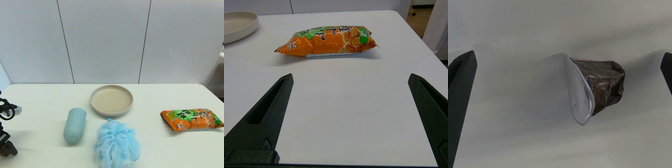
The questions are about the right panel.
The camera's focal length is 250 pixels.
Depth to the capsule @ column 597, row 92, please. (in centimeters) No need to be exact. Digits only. 12
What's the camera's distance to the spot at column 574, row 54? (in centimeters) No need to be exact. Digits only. 13
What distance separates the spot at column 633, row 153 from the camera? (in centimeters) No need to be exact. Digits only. 17
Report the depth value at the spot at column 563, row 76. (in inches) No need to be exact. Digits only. 5
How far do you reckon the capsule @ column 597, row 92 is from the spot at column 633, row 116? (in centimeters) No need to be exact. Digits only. 5
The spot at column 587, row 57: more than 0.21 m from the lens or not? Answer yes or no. no
